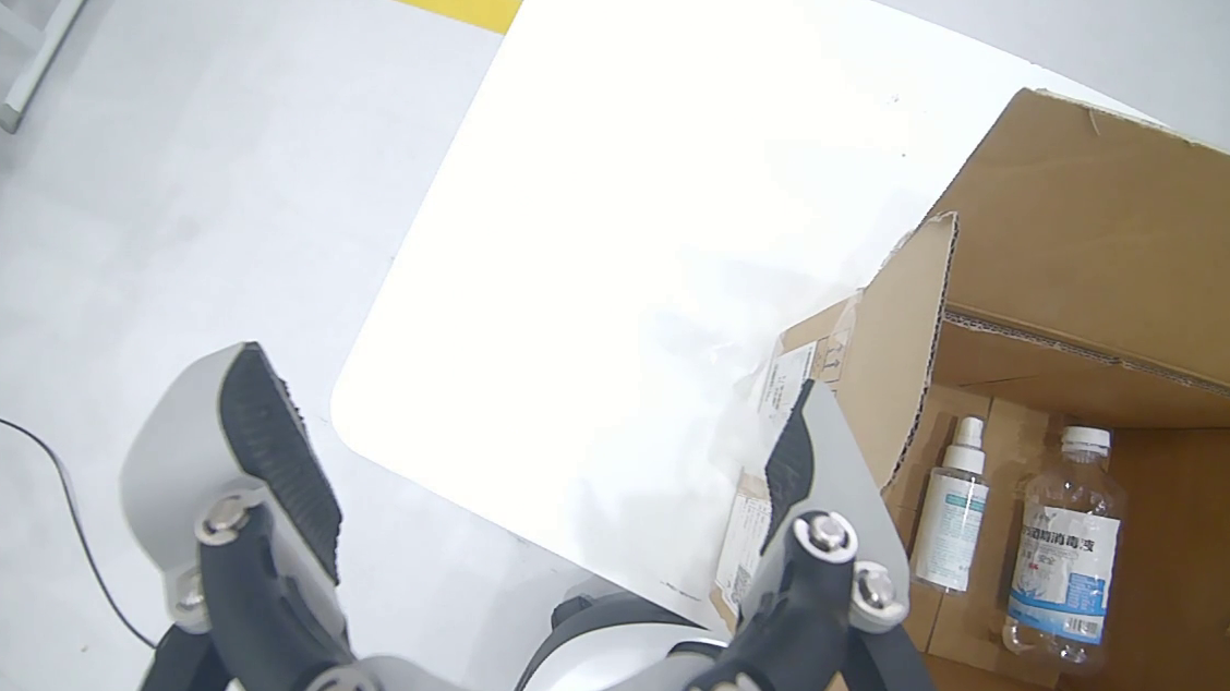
Prompt: Which way should someone move the small white spray bottle so it appears centred left-to-right in the photo, with the camera unchanged?
Response: left

Prompt: Left or right: in which direction does the white cap @ column 1086, row 440 need to move to be horizontally centred, with the camera kept still?
Response: left

